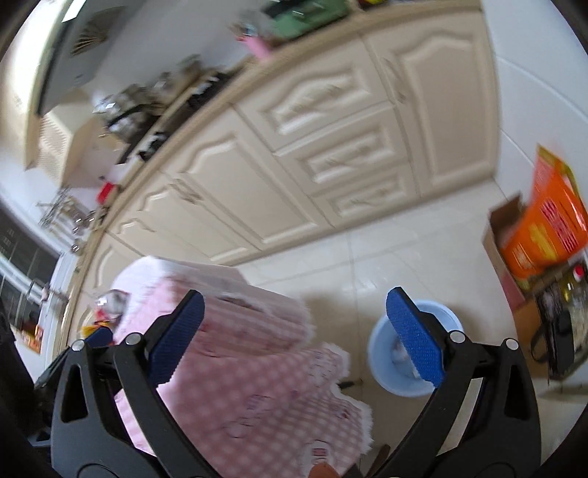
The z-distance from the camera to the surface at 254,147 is 68.8cm.
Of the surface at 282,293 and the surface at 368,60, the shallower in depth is the surface at 368,60.
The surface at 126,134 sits 82.4cm from the camera.
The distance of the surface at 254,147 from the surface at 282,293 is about 69.4cm.
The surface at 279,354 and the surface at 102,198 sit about 193.8cm from each other.
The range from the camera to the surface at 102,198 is 136.3cm.
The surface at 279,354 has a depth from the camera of 31.8cm.
